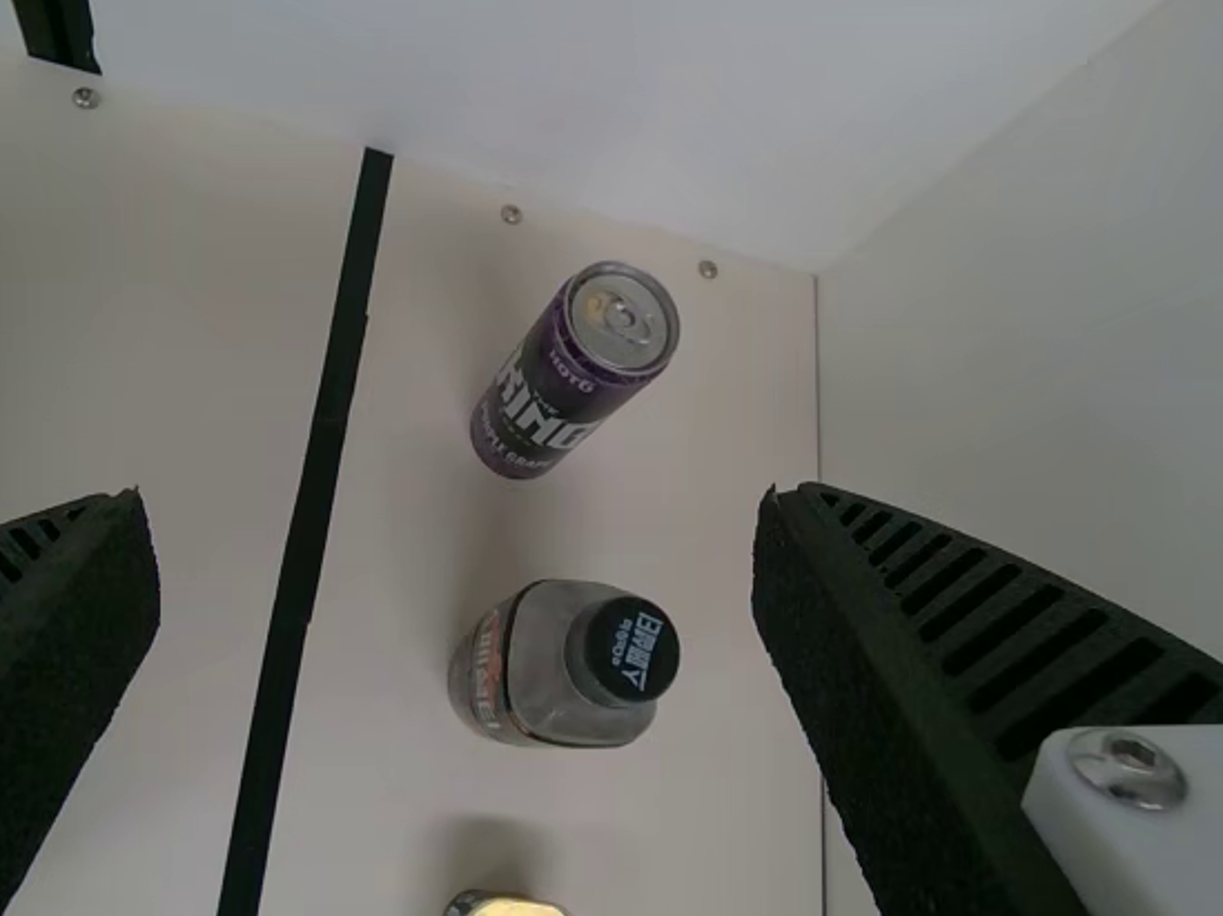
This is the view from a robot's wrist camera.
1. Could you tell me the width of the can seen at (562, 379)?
About 5.4 cm across.
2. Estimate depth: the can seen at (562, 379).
Depth: 38.7 cm.
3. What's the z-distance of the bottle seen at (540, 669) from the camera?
Around 33.9 cm.
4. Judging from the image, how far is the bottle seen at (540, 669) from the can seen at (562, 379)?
About 12.6 cm.
